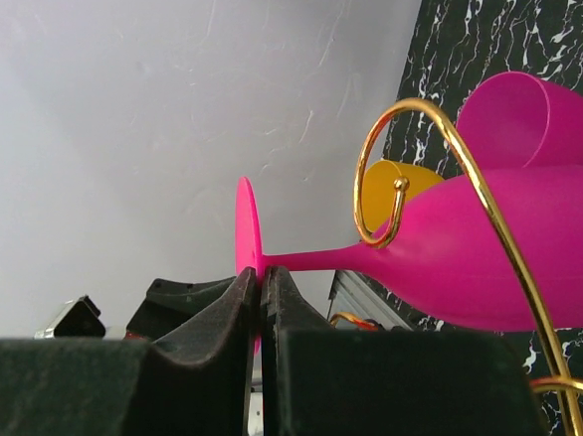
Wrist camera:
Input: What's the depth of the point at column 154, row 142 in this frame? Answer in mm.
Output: 611
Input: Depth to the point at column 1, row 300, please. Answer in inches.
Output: 24.5
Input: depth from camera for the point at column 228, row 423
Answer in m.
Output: 0.066
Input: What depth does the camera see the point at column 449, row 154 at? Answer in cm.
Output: 56.7
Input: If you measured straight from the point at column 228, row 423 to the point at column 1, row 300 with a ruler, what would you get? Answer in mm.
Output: 733
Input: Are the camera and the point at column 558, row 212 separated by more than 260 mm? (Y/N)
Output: N
